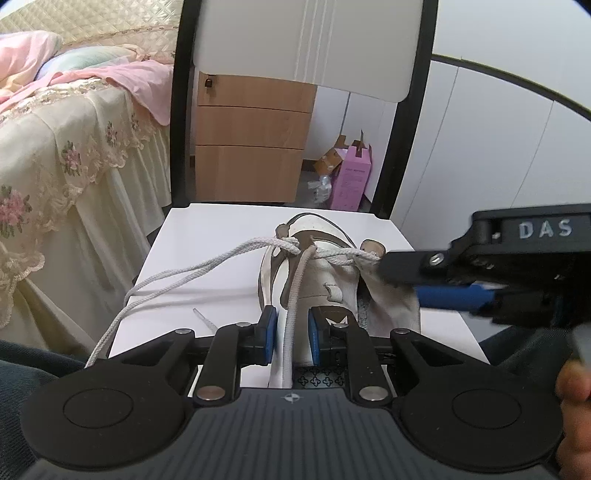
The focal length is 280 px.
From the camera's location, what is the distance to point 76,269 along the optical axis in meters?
0.308

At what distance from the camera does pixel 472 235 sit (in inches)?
4.16

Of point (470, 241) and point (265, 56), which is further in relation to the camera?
point (265, 56)

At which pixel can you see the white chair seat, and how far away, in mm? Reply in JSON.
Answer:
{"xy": [206, 229], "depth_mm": 341}

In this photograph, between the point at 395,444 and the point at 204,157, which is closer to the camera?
the point at 395,444

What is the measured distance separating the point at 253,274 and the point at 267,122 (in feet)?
2.497

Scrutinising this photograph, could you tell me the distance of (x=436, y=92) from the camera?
69.6 cm

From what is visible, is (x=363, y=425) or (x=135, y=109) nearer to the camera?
(x=363, y=425)

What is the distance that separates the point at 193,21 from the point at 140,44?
36.18 inches

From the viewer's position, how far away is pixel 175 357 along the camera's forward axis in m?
0.074

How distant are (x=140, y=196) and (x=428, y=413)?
28.16 inches

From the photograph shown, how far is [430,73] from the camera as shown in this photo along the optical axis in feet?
2.299

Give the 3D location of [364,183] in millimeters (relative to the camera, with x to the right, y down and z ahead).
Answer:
(316, -279, 1153)

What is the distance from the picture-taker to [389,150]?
39.7cm

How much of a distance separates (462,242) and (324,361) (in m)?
0.081

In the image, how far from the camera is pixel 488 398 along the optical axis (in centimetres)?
4.9

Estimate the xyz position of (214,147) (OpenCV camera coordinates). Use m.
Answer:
(-0.271, -0.353, 0.910)

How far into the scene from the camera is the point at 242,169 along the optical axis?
3.237 feet

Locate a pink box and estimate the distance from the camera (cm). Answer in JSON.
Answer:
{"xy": [351, 177], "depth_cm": 112.1}
